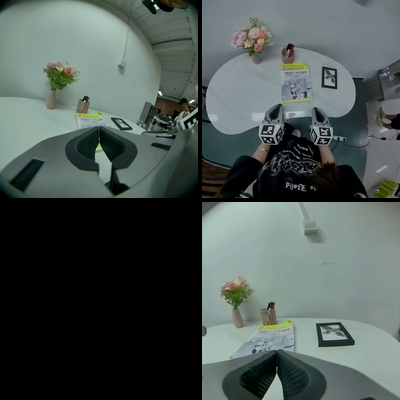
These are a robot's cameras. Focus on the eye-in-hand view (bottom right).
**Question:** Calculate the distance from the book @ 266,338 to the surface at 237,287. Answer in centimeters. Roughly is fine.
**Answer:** 32 cm

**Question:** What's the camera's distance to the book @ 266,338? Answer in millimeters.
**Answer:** 282 mm

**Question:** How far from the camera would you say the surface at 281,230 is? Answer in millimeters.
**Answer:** 521 mm

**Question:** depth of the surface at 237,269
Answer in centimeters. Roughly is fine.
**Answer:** 52 cm

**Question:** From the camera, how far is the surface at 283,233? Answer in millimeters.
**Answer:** 526 mm

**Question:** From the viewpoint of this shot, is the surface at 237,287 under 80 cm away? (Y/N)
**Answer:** Y

